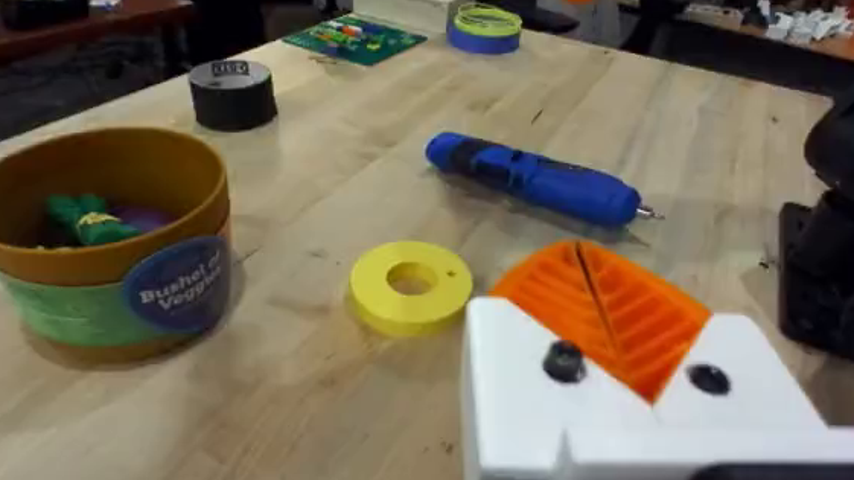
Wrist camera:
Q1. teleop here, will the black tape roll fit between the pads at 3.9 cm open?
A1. No.

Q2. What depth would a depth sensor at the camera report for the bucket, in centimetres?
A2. 28.5 cm.

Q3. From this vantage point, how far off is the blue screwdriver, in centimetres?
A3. 49.5 cm.

